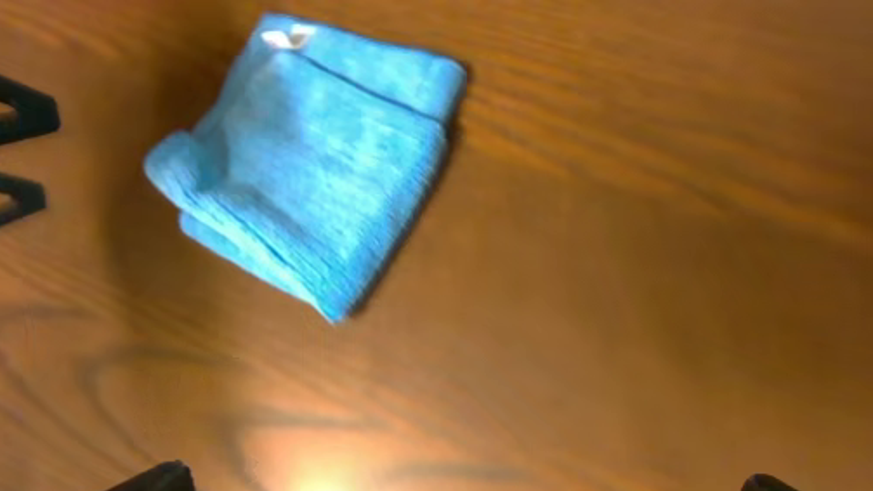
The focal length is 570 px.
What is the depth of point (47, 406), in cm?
37.2
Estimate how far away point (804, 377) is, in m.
0.307
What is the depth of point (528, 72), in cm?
37.0
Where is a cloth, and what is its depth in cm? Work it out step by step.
Location: (295, 179)
Edges: (236, 262), (367, 40)
Size in the image = √((367 − 236)² + (262 − 40)²) = 258 px
Physical size ≈ 17.4 cm
Depth = focal length × physical size ÷ size in the image = 570 × 17.4 ÷ 258 = 38.4 cm
